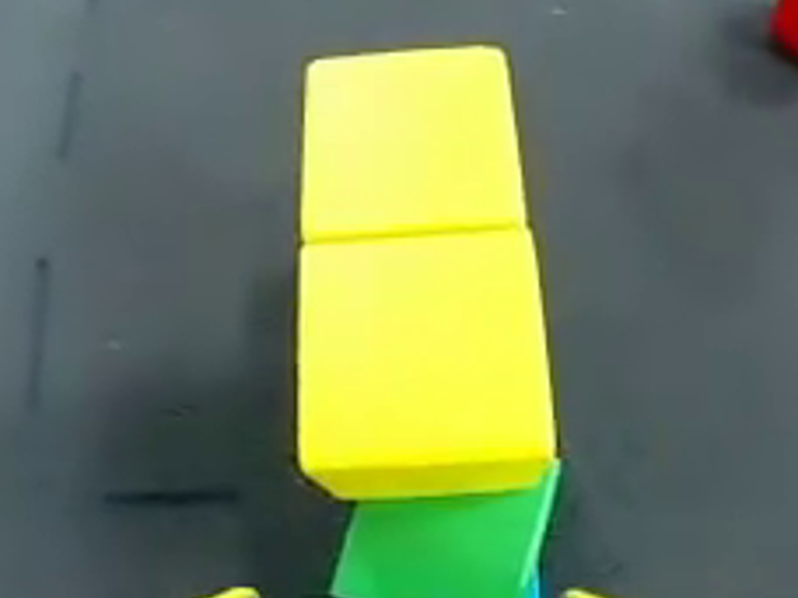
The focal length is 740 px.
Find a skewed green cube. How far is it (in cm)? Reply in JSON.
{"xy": [446, 561], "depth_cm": 10.8}
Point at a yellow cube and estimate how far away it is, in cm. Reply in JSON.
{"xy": [421, 326], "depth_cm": 9.1}
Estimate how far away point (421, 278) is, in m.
0.093
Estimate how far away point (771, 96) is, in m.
0.203
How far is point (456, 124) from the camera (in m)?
0.101
